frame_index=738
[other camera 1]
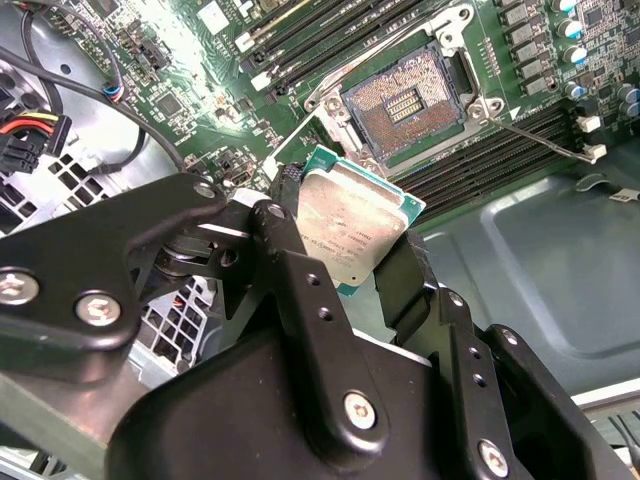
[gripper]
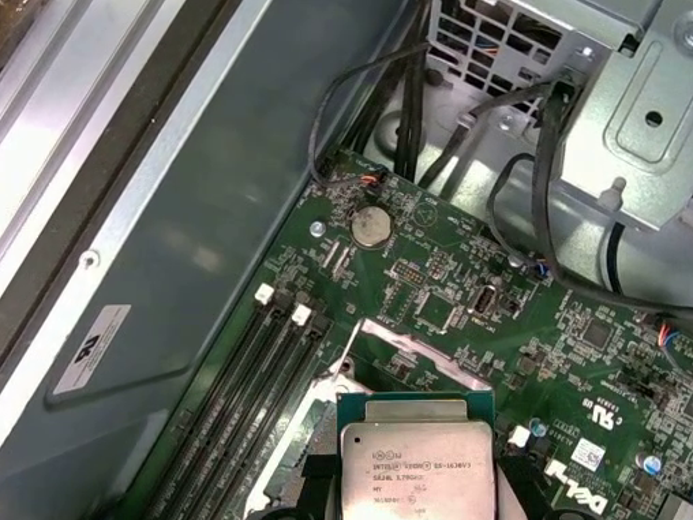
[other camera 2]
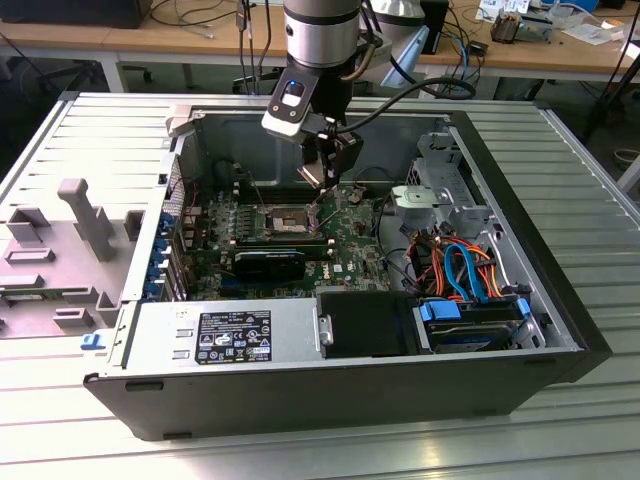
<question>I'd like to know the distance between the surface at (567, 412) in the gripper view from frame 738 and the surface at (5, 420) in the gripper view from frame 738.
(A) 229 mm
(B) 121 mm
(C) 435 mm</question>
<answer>A</answer>
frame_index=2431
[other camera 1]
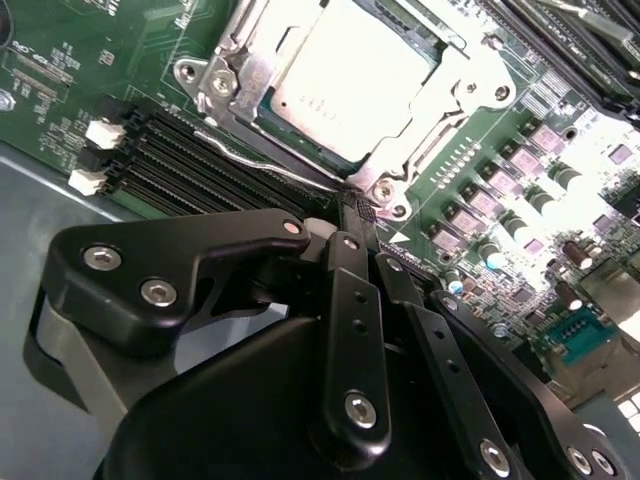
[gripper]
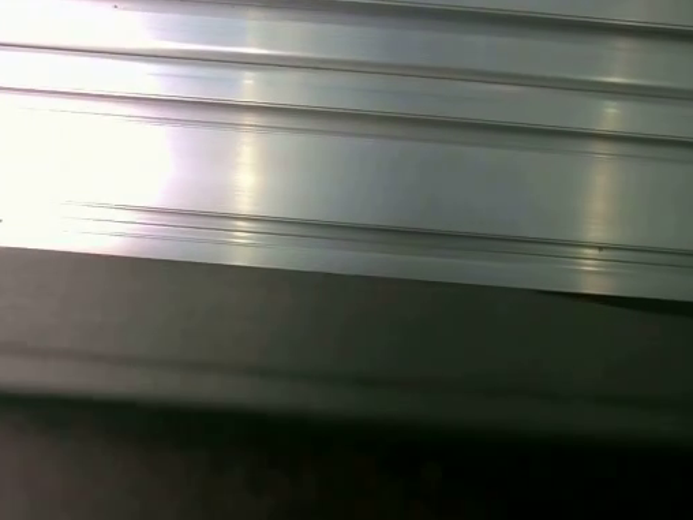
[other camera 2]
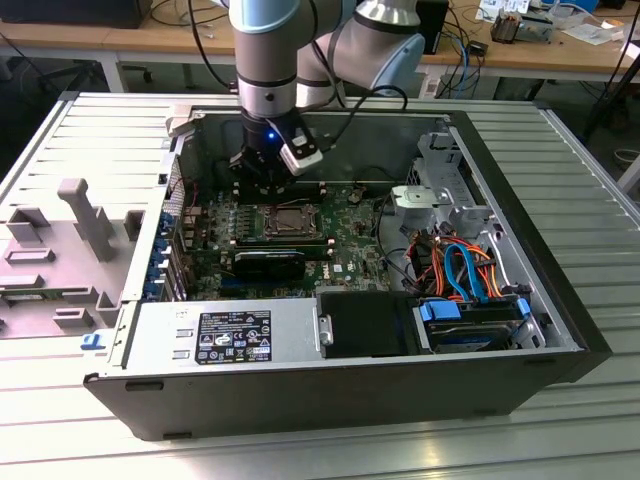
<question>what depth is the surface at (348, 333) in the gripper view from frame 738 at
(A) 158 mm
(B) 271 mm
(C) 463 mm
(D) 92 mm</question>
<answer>B</answer>
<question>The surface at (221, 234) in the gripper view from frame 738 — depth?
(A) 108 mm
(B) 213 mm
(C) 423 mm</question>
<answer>B</answer>
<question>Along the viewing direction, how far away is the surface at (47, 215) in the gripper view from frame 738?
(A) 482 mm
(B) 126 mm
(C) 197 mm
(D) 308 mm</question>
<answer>D</answer>
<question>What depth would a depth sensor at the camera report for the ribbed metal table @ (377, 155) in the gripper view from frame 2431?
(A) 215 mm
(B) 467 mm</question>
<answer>A</answer>
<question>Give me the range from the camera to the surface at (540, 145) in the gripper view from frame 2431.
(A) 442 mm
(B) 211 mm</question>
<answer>B</answer>
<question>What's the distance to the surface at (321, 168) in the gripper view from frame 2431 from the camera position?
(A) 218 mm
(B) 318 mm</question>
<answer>A</answer>
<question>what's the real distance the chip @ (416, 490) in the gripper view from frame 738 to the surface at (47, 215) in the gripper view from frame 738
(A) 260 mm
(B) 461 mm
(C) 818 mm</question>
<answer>A</answer>
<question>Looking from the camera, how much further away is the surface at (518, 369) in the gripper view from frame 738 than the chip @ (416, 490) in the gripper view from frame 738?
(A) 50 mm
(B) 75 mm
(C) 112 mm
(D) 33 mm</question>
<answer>C</answer>
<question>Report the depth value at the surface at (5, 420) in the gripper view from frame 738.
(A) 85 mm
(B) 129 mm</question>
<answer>B</answer>
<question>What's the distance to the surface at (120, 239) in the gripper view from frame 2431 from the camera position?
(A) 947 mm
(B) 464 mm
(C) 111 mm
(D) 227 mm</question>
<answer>D</answer>
